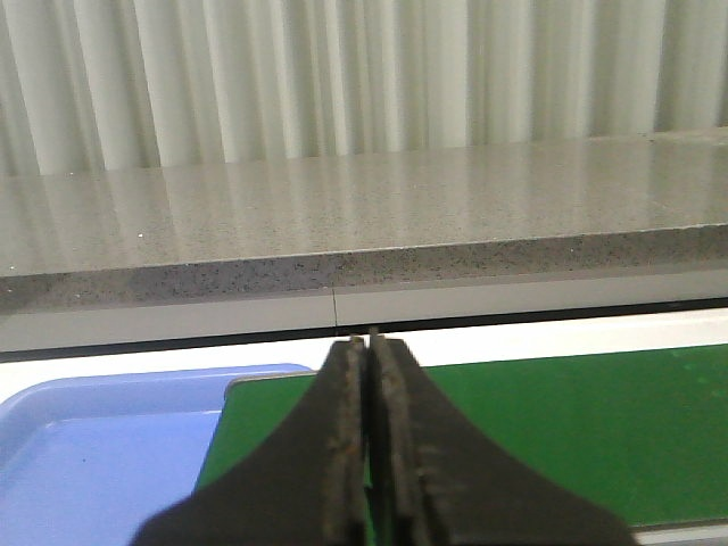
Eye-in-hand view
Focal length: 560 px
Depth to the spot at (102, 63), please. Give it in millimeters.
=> About 1041 mm.
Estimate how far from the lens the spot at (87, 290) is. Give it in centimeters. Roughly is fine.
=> About 57 cm.
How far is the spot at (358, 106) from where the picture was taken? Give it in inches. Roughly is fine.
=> About 43 in.
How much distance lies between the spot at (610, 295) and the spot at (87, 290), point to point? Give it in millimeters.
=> About 546 mm.
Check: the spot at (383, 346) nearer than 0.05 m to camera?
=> No.
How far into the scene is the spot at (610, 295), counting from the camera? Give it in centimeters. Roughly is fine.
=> About 60 cm.
